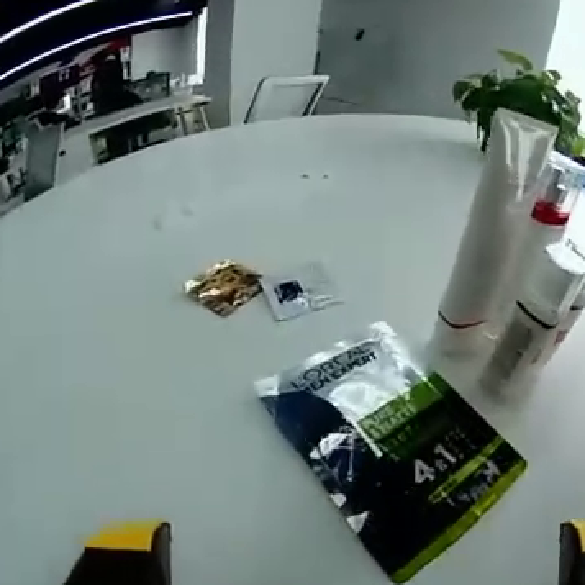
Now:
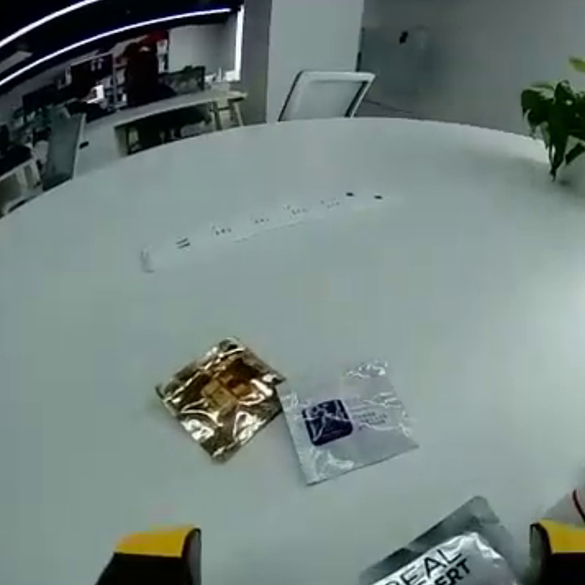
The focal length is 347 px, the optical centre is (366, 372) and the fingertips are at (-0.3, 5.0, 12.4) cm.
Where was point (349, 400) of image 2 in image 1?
[302, 281]
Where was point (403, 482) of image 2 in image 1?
[335, 317]
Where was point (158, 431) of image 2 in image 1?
[183, 308]
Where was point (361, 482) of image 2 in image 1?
[309, 319]
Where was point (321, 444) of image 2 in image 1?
[285, 301]
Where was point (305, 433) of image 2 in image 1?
[275, 297]
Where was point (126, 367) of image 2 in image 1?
[157, 281]
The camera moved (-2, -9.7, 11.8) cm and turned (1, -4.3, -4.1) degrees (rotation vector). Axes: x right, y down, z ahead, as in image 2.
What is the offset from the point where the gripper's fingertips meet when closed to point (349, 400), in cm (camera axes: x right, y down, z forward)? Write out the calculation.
Same point in image 1: (302, 281)
Lens distortion: small
With the camera's turn undone = (302, 281) rotated by (-1, 4.3, 4.1) degrees = (335, 285)
Disparity in y = 285 - 400 = -115 px
Pixels from centre = 285 - 372 = -87 px
Depth = (focal length * move down - pixels from centre * move ahead) / disparity = (347 * (-9.7) - (-87) * 11.8) / (-115) = (-3365.9 - (-1026.6)) / (-115) = -2339.3 / (-115) = 20.3 cm
Right of the camera = (x - centre x) * depth / focal length = (349 - 366) * 20.3 / 347 = -1.0 cm
Down from the camera = (y - centre y) * depth / focal length = (400 - 372) * 20.3 / 347 = 1.6 cm
Offset = (right, down, depth) - fingertips = (-1.0, 1.6, 20.3) - (-0.3, 5.0, 12.4) = (-0.7, -3.4, 7.9) cm
Between the fingers? no
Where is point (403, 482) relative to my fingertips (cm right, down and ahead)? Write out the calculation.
Same point in image 1: (335, 317)
Lens distortion: small
With the camera's turn undone = (335, 317) rotated by (-1, 4.3, 4.1) degrees = (365, 322)
Disparity in y = 322 - 482 = -160 px
Pixels from centre = 322 - 372 = -50 px
Depth = (focal length * move down - pixels from centre * move ahead) / disparity = (347 * (-9.7) - (-50) * 11.8) / (-160) = (-3365.9 - (-590)) / (-160) = -2775.9 / (-160) = 17.3 cm
Right of the camera ≈ 2.0 cm
Down from the camera ≈ 5.7 cm
Offset = (right, down, depth) - fingertips = (2.0, 5.7, 17.3) - (-0.3, 5.0, 12.4) = (2.3, 0.7, 4.9) cm
Between the fingers? no
